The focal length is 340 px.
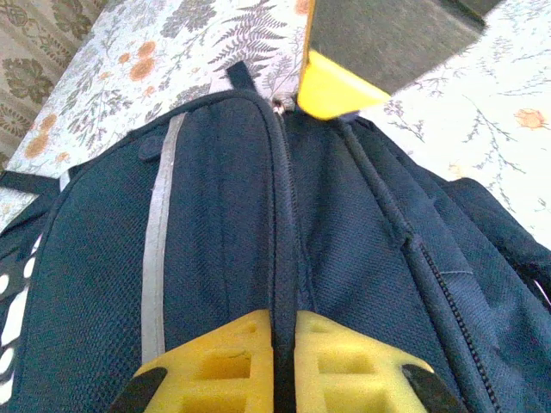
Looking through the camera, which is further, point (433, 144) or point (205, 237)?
point (433, 144)

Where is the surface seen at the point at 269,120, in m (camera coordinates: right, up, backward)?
(-0.003, 0.032, -0.124)

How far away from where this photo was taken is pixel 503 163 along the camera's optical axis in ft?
0.79

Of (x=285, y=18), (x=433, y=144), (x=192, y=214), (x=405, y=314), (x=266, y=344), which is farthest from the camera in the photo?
(x=285, y=18)

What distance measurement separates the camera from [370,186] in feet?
0.44

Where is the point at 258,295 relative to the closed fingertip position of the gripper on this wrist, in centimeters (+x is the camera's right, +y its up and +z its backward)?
(-0.8, 0.7, -0.9)

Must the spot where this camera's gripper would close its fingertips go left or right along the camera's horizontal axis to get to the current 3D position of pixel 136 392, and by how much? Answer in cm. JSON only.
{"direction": "left", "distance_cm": 2.6}

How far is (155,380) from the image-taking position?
2.39 inches

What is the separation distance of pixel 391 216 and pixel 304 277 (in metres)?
0.04

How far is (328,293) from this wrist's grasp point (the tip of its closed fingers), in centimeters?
2.2

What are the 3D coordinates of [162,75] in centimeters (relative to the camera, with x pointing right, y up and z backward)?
(-15.1, 17.1, -43.3)

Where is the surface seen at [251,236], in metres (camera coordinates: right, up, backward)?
(-0.009, -0.010, -0.114)

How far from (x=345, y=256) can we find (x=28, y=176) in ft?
1.55

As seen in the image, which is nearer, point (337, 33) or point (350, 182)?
point (337, 33)

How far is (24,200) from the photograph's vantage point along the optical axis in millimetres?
414

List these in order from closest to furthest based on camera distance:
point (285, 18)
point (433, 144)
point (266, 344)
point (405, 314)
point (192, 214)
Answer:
point (266, 344), point (405, 314), point (192, 214), point (433, 144), point (285, 18)

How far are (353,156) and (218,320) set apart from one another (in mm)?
86

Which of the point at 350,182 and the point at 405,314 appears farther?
the point at 350,182

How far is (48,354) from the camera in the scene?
126 mm

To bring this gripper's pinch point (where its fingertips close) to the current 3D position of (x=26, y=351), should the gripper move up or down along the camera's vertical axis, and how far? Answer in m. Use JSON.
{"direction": "down", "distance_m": 0.026}

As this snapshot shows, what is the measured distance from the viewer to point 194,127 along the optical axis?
0.534ft

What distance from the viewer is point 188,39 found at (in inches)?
17.70

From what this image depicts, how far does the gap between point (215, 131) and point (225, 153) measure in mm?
19

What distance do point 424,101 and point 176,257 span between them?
256 mm

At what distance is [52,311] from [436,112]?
0.29m

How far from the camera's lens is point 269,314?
0.287 ft

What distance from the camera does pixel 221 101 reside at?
16.5 cm
